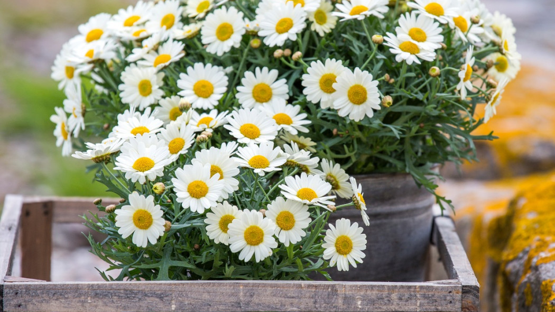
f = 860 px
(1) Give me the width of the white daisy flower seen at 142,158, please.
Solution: It's about 0.041 meters across.
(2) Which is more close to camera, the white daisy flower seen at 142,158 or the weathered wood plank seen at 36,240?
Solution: The white daisy flower is closer to the camera.
